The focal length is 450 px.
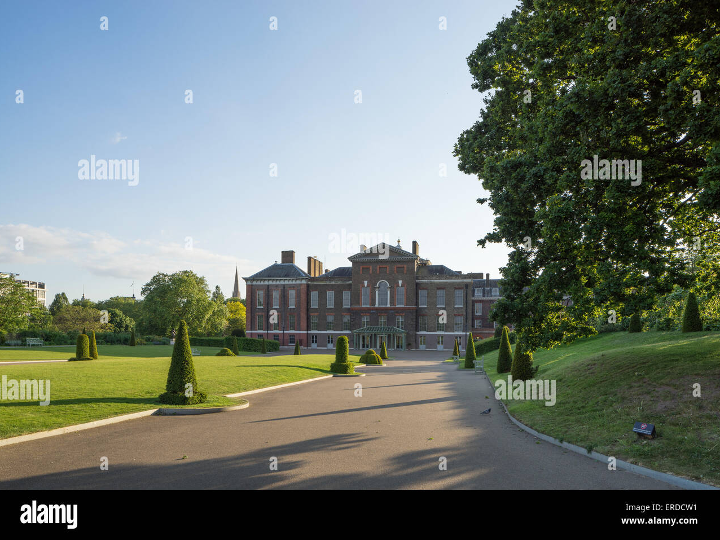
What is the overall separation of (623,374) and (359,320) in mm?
56871

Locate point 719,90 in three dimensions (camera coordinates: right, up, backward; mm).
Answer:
(7660, 3833, -9554)

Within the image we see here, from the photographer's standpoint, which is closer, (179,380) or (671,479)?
(671,479)

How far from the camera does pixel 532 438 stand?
10949 mm

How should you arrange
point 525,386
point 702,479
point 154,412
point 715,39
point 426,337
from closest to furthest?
point 702,479 < point 715,39 < point 154,412 < point 525,386 < point 426,337

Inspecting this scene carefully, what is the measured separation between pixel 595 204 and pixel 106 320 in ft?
258

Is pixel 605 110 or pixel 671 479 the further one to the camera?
pixel 605 110

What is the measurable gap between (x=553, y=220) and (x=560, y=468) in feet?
18.4

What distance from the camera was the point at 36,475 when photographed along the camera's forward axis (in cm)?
750

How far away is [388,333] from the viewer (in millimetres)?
66760

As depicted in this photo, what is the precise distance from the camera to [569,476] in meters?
7.97

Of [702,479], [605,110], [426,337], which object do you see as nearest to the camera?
[702,479]

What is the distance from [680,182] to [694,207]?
106 cm

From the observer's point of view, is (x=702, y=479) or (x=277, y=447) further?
(x=277, y=447)

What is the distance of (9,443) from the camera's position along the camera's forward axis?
9369 millimetres

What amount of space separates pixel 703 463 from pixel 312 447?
743 centimetres

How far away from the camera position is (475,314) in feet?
250

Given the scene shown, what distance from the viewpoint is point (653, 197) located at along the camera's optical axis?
38.7 feet

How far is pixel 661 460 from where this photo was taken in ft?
27.3

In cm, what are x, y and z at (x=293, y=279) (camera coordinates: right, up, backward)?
(-1086, -149, -7309)

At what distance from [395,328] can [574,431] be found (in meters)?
57.7

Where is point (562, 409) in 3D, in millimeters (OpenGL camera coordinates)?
(5761, -3990, -12765)

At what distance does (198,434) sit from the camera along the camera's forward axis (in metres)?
10.8
